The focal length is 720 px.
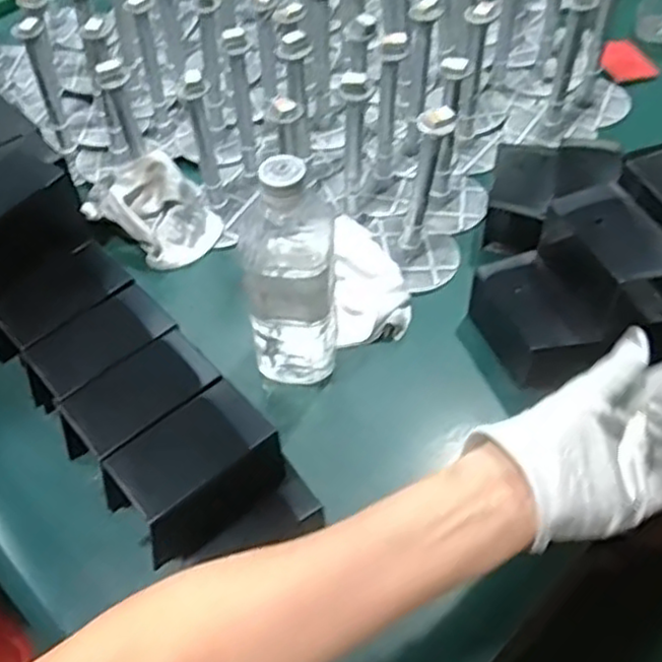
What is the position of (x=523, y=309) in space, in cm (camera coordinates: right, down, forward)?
(15.1, -1.7, 57.4)

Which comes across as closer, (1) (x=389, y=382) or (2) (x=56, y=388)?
(2) (x=56, y=388)

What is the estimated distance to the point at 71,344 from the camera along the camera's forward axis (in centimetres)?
48.1

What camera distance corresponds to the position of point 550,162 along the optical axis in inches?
26.85

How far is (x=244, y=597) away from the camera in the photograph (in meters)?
0.350

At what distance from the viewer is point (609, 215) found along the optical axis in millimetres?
552

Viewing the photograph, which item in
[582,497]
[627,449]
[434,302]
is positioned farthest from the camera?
[434,302]

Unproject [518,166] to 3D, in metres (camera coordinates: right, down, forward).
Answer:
(0.174, -0.153, 0.686)

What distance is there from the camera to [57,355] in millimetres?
475

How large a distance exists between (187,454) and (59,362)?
4.64 inches

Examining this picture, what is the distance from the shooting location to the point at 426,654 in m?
0.457

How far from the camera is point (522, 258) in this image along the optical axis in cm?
60.8

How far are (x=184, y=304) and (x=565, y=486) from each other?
1.295 feet

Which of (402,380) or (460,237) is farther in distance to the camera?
(460,237)

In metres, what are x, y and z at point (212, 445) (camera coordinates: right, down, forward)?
(-0.071, 0.069, 0.426)

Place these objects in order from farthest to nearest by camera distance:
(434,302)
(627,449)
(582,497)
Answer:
(434,302)
(627,449)
(582,497)

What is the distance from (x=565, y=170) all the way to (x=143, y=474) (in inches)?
18.91

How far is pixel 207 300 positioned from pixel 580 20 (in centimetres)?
43.3

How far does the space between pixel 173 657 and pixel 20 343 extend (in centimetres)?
25.7

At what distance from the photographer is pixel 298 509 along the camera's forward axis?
0.463 m

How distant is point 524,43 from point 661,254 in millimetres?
472

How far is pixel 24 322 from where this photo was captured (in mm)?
495

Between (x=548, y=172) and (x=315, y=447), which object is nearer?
(x=315, y=447)
